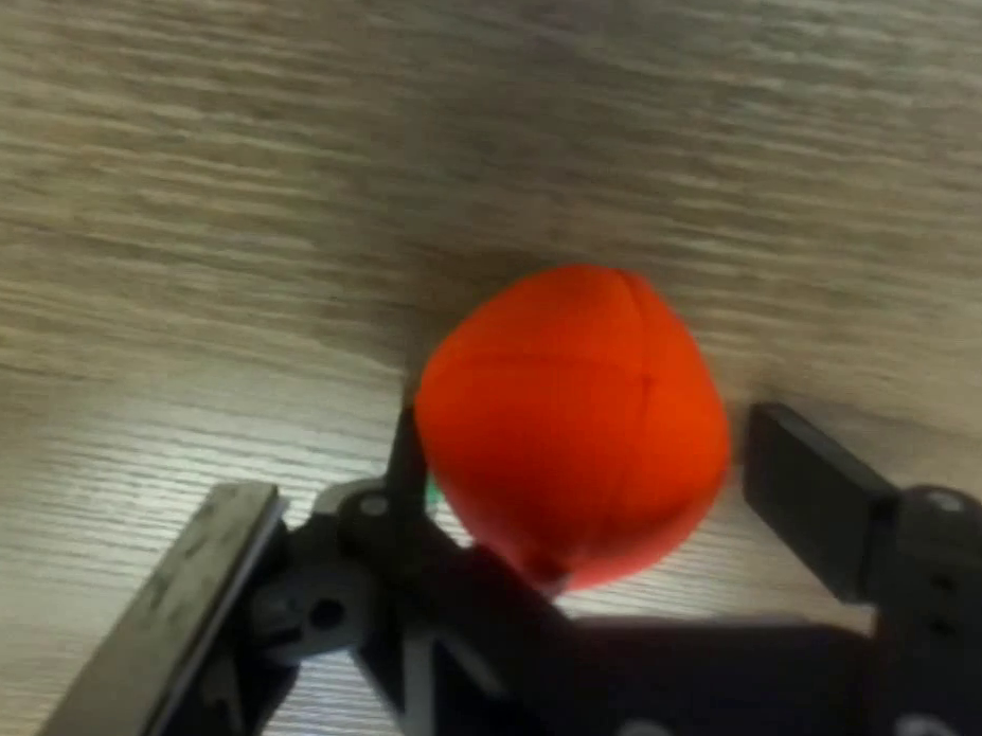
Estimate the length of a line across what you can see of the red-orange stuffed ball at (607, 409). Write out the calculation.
True size ≈ 4.9 cm
Edges: (452, 506), (700, 352)
Apparent size = √((700 - 452)² + (506 - 352)²) = 292 px
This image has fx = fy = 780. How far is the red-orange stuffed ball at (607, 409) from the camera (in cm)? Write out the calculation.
Depth = focal length × true size / apparent size = 780 × 4.9 / 292 = 13.1 cm
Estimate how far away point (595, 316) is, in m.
0.124
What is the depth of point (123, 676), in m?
0.082
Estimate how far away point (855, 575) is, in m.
0.128
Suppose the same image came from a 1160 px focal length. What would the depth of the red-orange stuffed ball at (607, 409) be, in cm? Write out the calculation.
Depth = focal length × true size / apparent size = 1160 × 4.9 / 292 = 19.5 cm
